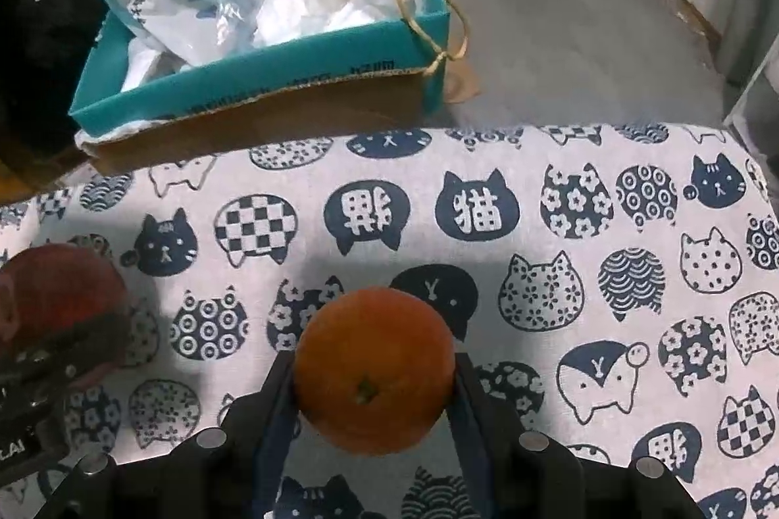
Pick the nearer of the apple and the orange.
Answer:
the orange
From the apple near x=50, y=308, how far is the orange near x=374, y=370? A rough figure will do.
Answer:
125 mm
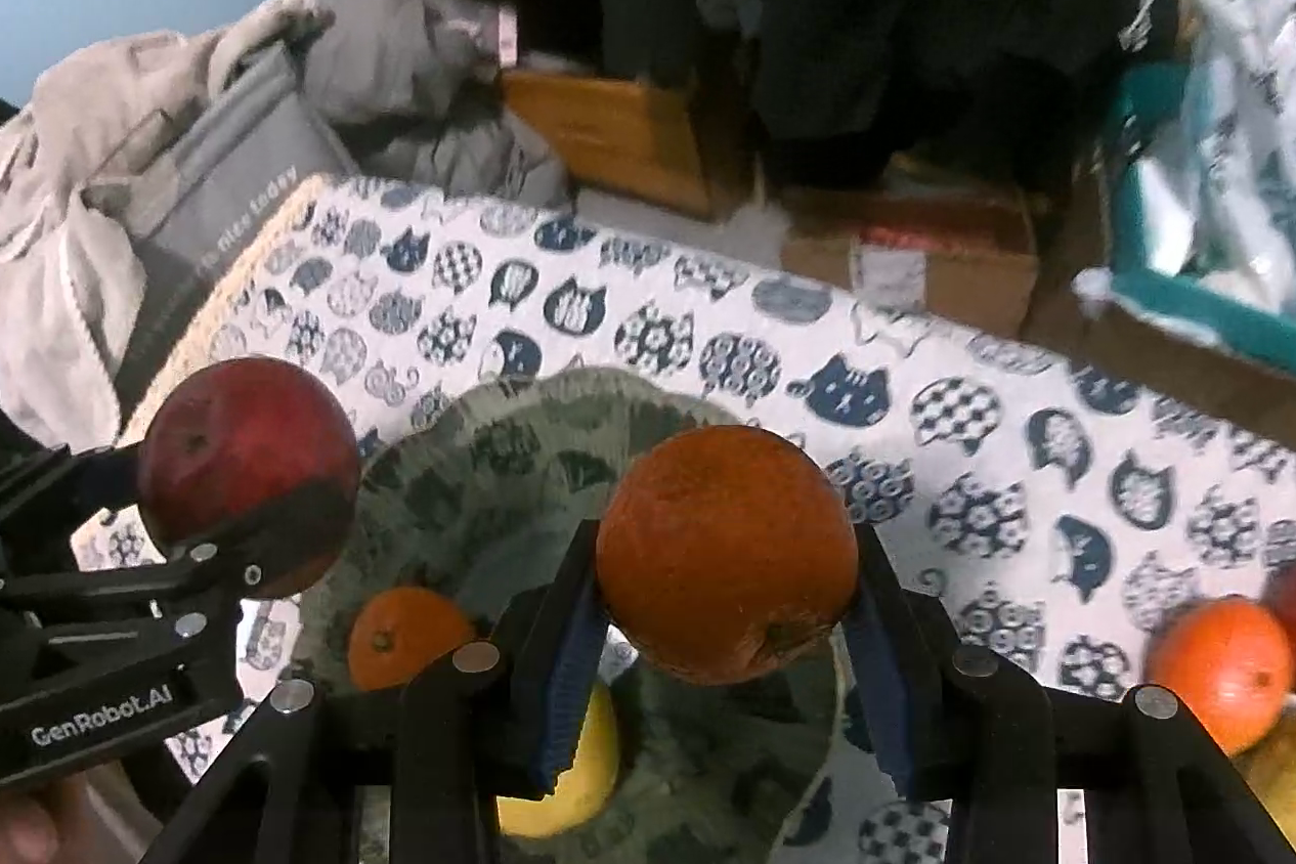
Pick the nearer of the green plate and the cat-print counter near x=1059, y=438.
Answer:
the cat-print counter
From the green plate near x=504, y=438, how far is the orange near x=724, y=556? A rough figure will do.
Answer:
254 mm
